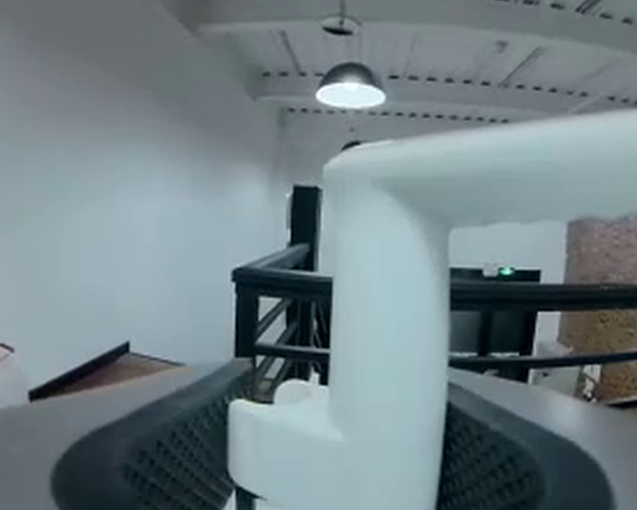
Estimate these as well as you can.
depth separation the surface at (38, 319) to the surface at (165, 280): 4 feet
depth separation the surface at (580, 28) to the surface at (305, 70): 7 feet
closer one (the surface at (266, 248), the surface at (12, 95)): the surface at (12, 95)
distance from camera to the surface at (624, 245): 14 feet
the surface at (266, 248) / the surface at (12, 95) distance: 15 feet
